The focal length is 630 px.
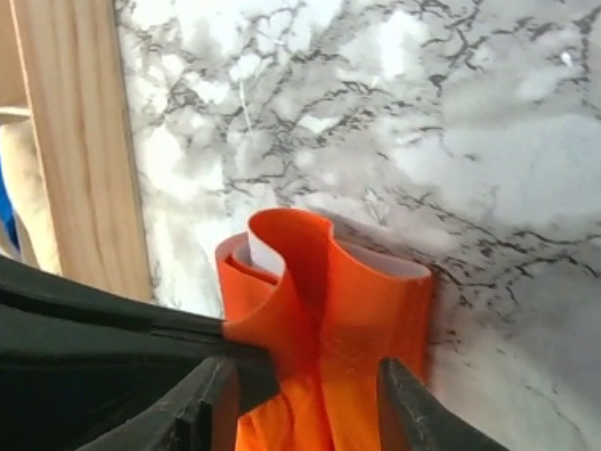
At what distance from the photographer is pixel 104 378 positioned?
0.460 ft

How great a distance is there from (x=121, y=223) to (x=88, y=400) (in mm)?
229

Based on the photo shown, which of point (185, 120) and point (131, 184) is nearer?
point (185, 120)

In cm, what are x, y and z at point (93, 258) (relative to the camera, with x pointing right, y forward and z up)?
(-11.5, 35.2, -1.9)

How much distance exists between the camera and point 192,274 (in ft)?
1.043

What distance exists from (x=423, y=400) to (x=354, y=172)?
0.099m

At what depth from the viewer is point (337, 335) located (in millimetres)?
173

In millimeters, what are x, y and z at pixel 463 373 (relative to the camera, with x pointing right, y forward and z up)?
(45, 167, -41)

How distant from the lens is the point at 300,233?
0.647 feet

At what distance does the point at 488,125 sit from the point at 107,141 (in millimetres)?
251

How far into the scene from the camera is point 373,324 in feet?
0.542

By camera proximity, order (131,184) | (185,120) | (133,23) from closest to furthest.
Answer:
(185,120), (133,23), (131,184)

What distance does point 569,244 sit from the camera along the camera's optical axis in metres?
0.133

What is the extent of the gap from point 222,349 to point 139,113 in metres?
0.211

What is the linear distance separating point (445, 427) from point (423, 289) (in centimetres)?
7.4

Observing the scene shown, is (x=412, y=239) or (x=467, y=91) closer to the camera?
(x=467, y=91)

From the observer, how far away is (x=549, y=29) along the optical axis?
0.431 feet

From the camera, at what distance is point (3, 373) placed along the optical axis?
5.04 inches

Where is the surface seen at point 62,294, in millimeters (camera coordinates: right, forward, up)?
(-55, 146, -16)

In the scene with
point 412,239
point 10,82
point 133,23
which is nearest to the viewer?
point 412,239

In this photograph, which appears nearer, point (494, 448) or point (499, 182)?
point (494, 448)

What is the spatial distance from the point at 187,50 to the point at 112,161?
10.1 cm

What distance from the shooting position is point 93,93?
0.342 metres
